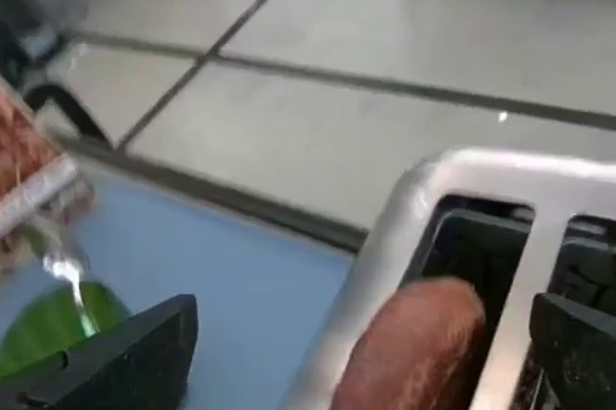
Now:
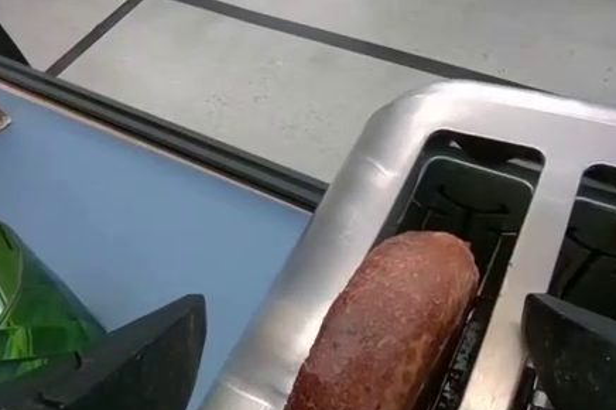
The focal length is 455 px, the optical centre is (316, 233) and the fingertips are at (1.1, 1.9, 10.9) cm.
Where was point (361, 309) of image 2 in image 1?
[378, 342]
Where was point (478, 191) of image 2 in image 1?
[490, 239]
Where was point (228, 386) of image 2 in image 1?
out of view
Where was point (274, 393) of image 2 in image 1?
out of view
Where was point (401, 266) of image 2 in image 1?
[409, 308]
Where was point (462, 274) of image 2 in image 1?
[461, 313]
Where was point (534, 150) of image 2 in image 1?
[527, 205]
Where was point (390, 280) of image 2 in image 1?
[399, 319]
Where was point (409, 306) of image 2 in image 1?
[413, 338]
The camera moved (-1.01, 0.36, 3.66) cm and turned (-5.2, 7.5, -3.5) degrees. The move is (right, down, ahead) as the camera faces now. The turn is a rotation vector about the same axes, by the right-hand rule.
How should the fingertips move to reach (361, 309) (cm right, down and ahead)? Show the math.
Match in image 1: (378, 342)
Lens distortion: small
With the camera's turn undone = (378, 342) rotated by (5.2, -7.5, 3.5) degrees = (312, 300)
Disparity in x = 312 - 361 = -49 px
Pixels from centre = 312 - 316 = -4 px
Depth = (focal length · move right - pixels from centre · move ahead) / disparity = (455 · (-1.01) - (-4) · 3.66) / (-49) = (-459.55 - (-14.64)) / (-49) = -444.91 / (-49) = 9.1 cm
Right of the camera = (x - centre x) · depth / focal length = (361 - 316) · 9.1 / 455 = 0.9 cm
Down from the camera = (y - centre y) · depth / focal length = (309 - 233) · 9.1 / 455 = 1.5 cm
From the fingertips = (right, down, depth) - fingertips = (0.9, 1.5, 9.1) - (1.1, 1.9, 10.9) = (-0.2, -0.4, -1.8) cm
Between the fingers? yes
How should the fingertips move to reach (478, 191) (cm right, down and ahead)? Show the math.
Match in image 1: (490, 239)
Lens distortion: small
With the camera's turn undone = (490, 239) rotated by (5.2, -7.5, 3.5) degrees = (425, 207)
Disparity in x = 425 - 478 = -53 px
Pixels from centre = 425 - 316 = 109 px
Depth = (focal length · move right - pixels from centre · move ahead) / disparity = (455 · (-1.01) - 109 · 3.66) / (-53) = (-459.55 - 398.94) / (-53) = -858.49 / (-53) = 16.2 cm
Right of the camera = (x - centre x) · depth / focal length = (478 - 316) · 16.2 / 455 = 5.8 cm
Down from the camera = (y - centre y) · depth / focal length = (191 - 233) · 16.2 / 455 = -1.5 cm
From the fingertips = (right, down, depth) - fingertips = (5.8, -1.5, 16.2) - (1.1, 1.9, 10.9) = (4.7, -3.4, 5.3) cm
Between the fingers? no
